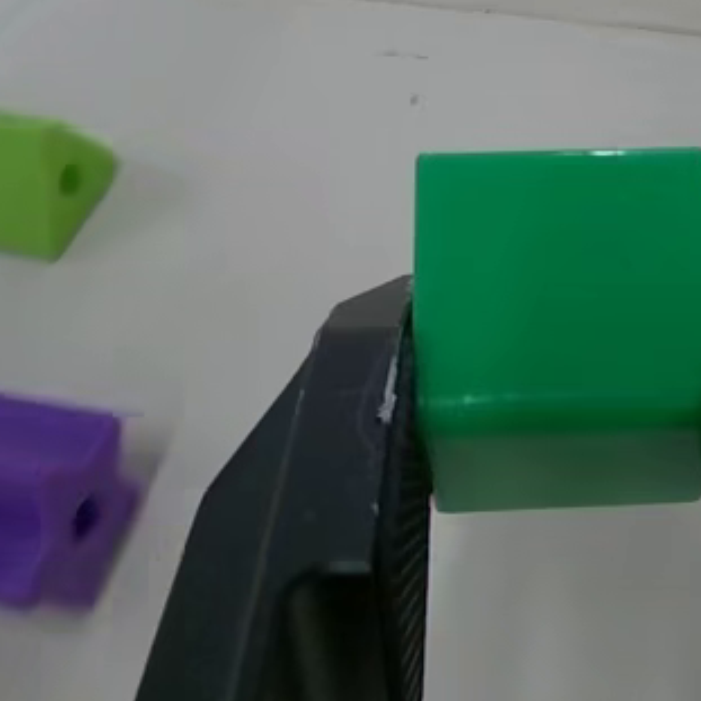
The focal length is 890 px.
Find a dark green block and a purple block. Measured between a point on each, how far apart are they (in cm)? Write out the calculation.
Dark green block: at (575, 309), depth ≈ 7.7 cm
Purple block: at (14, 506), depth ≈ 13.2 cm
Difference across the image ≈ 8.6 cm
Depth difference = 13.2 - 7.7 = 5.5 cm
Total distance = √(difference across the image² + depth difference²) = √(8.6² + 5.5²) = 10.2 cm
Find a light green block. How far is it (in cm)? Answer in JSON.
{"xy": [19, 181], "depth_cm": 18.0}
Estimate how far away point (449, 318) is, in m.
0.078
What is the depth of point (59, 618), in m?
0.144
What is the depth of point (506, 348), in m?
0.076
